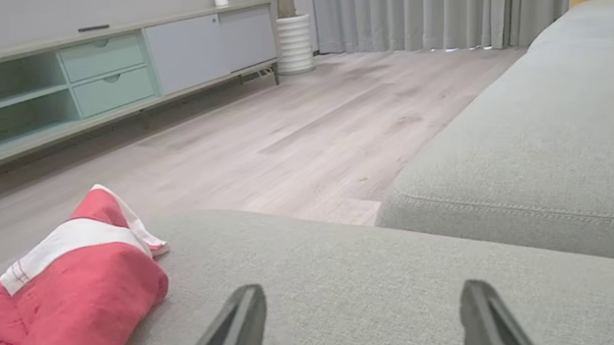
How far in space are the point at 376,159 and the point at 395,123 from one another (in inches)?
17.87

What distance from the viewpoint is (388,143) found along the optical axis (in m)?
1.916

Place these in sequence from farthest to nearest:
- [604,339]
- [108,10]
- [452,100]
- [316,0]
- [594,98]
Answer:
1. [316,0]
2. [108,10]
3. [452,100]
4. [594,98]
5. [604,339]

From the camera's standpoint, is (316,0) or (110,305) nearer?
(110,305)

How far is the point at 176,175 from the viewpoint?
1.963m

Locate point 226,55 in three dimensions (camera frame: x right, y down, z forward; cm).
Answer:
(-45.0, -65.4, 299.5)

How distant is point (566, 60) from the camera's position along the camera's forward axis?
1.097 m

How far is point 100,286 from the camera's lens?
1.107ft

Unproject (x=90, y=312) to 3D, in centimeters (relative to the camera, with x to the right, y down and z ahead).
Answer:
(-14.1, 9.1, 31.8)

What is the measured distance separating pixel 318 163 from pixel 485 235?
1.264 meters

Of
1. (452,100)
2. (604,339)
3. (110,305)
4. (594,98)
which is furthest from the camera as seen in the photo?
(452,100)

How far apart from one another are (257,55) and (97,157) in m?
1.250

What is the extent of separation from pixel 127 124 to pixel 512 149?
2601 millimetres

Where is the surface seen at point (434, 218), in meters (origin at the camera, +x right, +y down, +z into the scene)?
(0.163, 0.058, 0.610)

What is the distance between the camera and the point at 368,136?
205.3 cm

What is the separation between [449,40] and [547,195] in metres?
3.451

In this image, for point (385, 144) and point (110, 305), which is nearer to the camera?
point (110, 305)

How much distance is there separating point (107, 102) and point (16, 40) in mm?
472

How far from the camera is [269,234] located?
517 mm

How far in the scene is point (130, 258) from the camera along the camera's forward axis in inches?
14.82

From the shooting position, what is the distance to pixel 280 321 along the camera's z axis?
0.346 m

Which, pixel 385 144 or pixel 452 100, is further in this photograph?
pixel 452 100

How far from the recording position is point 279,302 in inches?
14.63
